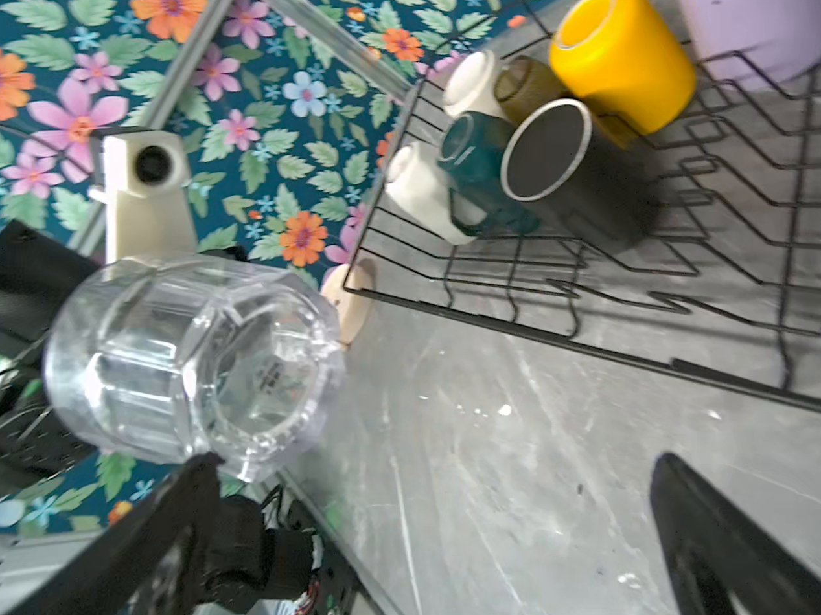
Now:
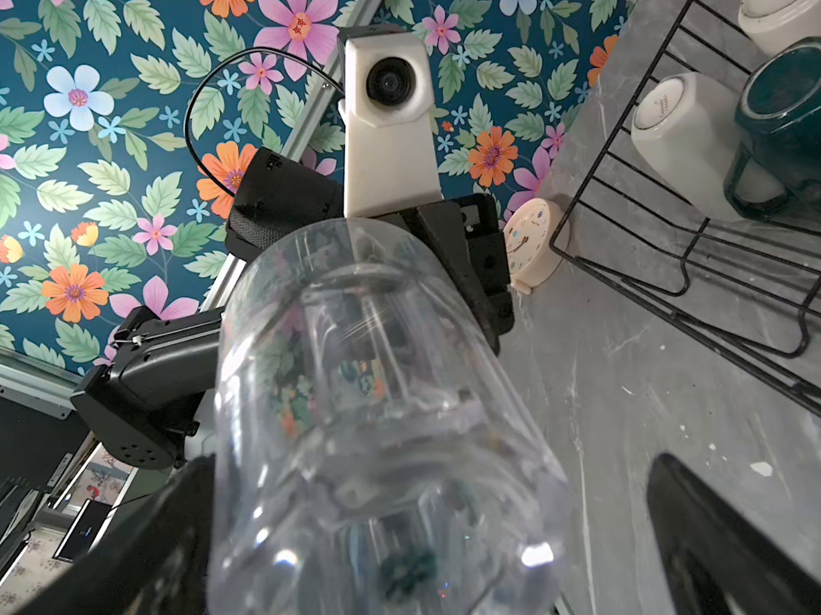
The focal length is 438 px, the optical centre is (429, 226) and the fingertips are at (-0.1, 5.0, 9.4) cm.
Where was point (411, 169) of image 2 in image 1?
[170, 230]
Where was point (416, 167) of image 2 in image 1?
[175, 228]
